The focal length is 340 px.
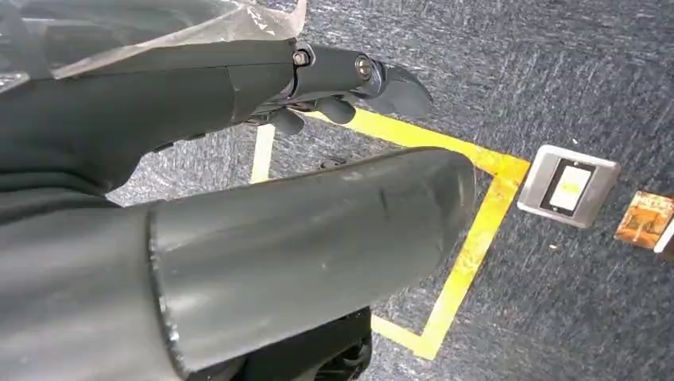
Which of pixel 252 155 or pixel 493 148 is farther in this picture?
pixel 252 155

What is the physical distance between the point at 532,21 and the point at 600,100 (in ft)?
0.52

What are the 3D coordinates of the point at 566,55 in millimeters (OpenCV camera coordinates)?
(335, -215, 514)

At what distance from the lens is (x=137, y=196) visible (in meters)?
1.02

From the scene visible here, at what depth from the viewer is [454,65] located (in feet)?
1.88

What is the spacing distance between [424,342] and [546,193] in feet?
1.39

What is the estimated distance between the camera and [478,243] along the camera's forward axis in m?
0.65

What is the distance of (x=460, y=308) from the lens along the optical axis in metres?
0.71

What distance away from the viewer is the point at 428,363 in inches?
31.08

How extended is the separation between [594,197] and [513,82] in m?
0.23

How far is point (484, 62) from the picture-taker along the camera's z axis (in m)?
0.56

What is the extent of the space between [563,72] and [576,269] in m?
0.34

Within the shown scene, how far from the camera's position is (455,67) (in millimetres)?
575

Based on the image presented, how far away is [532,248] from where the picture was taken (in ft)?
2.03

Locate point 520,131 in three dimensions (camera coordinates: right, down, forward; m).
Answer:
(0.292, -0.109, 0.567)

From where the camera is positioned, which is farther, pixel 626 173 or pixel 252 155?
pixel 252 155

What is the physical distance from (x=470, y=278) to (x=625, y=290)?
25.2 cm

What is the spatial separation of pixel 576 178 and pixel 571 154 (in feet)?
0.14

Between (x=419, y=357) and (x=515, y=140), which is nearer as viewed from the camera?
(x=515, y=140)

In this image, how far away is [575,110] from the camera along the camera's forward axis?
0.53 m

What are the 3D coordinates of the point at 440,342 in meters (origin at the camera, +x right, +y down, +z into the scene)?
(0.212, 0.325, 0.758)
